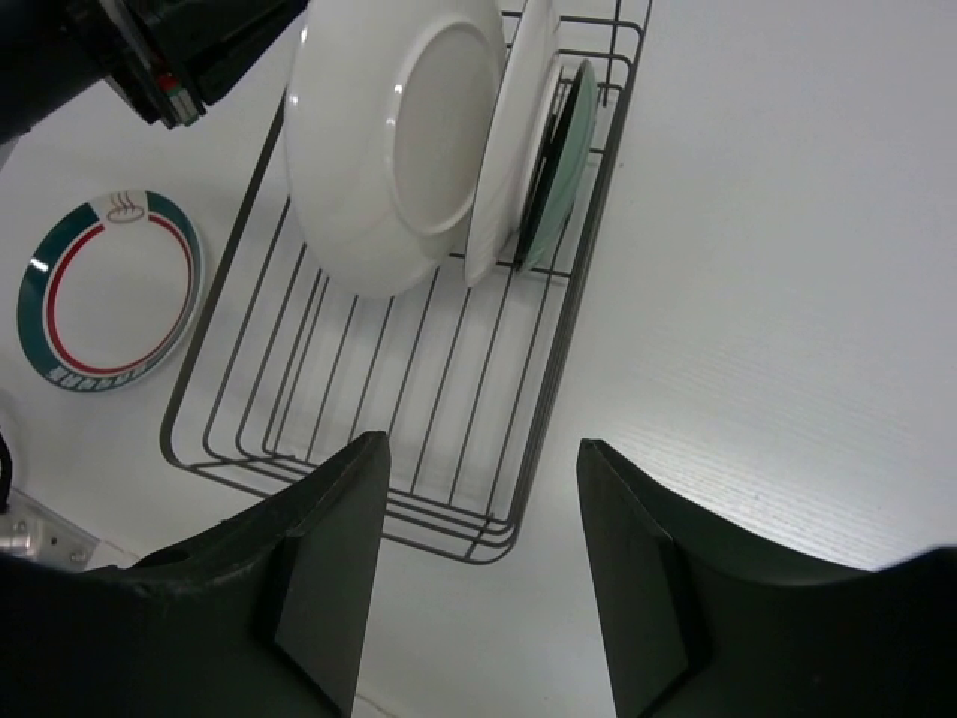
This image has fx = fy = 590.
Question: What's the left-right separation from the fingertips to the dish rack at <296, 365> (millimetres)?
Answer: 158 mm left

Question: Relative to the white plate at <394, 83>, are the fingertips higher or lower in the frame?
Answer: Lower

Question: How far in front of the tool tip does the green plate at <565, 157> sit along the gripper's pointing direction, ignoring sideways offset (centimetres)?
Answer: Approx. 24 cm

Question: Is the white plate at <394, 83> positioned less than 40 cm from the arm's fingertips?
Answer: Yes

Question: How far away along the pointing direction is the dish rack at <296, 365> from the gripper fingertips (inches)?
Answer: Approx. 10 in

